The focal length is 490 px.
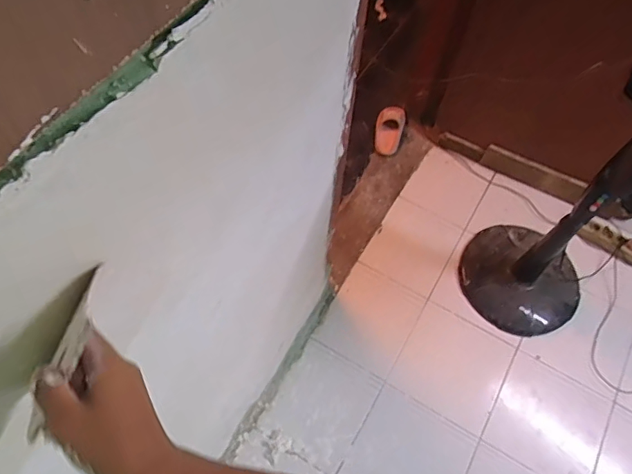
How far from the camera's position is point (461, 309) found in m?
1.57

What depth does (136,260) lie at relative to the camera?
0.50m

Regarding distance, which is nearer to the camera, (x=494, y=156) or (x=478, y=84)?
(x=478, y=84)

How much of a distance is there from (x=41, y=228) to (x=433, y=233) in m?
1.45

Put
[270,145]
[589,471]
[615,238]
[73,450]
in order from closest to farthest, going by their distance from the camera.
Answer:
[73,450]
[270,145]
[589,471]
[615,238]

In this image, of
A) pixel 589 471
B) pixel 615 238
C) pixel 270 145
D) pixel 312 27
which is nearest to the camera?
pixel 312 27

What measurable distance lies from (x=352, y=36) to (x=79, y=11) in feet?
1.53

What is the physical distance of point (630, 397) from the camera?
57.72 inches

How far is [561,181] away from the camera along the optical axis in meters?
1.72

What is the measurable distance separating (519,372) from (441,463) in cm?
37.5

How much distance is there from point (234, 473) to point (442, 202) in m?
1.54

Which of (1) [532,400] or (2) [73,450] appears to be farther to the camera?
(1) [532,400]

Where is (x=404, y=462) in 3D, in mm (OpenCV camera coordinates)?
(240, 615, 1335)

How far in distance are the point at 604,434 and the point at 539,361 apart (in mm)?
258

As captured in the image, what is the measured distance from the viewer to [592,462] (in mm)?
1412

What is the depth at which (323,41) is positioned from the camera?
0.64m

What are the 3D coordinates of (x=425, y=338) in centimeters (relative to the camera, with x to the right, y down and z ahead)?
(34.3, 31.7, 153.5)

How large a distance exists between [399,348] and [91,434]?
1.26m

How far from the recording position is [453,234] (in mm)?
1717

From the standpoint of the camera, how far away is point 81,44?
0.32m

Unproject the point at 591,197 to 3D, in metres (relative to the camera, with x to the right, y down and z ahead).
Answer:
(0.672, -0.095, 1.195)

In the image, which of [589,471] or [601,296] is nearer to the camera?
[589,471]

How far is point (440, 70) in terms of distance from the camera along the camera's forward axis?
1.70 metres
